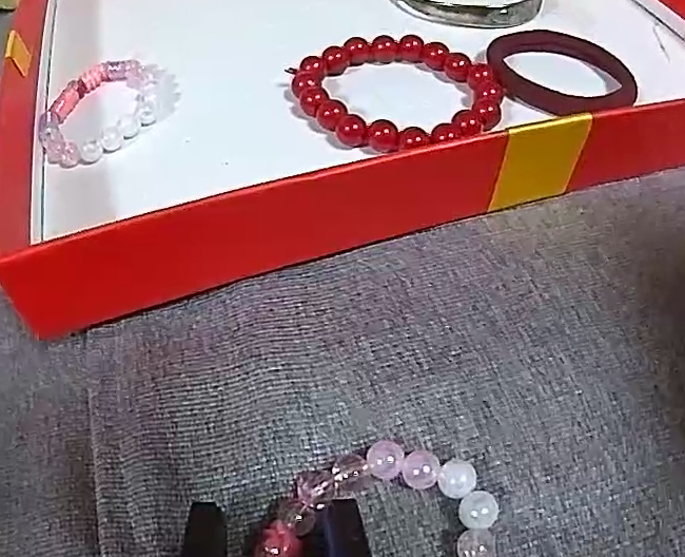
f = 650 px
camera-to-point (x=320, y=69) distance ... 204mm
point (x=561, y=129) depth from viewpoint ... 152mm
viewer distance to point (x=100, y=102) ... 218mm
